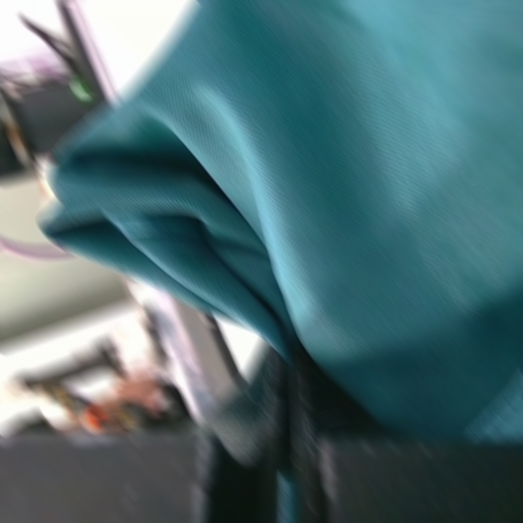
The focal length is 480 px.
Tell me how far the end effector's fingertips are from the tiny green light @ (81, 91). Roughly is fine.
The fingertips are 0.38 m from the tiny green light @ (81, 91).
